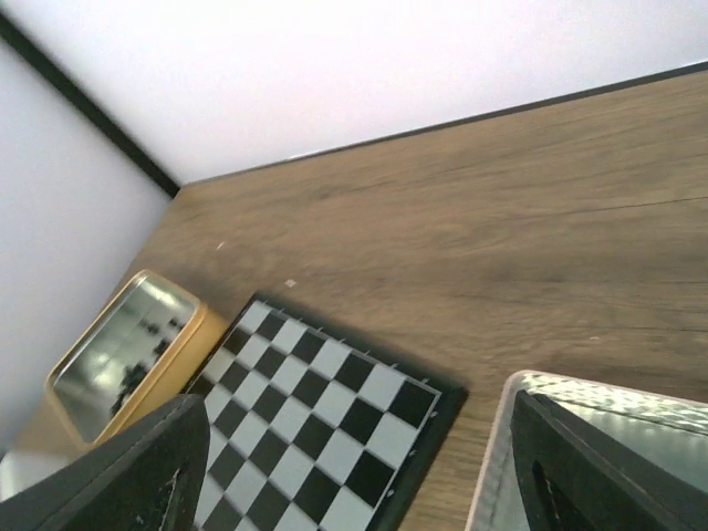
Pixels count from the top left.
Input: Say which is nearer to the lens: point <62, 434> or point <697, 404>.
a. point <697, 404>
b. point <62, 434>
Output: a
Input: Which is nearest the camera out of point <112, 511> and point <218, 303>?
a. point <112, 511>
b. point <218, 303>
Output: a
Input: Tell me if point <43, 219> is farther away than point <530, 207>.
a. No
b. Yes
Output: b
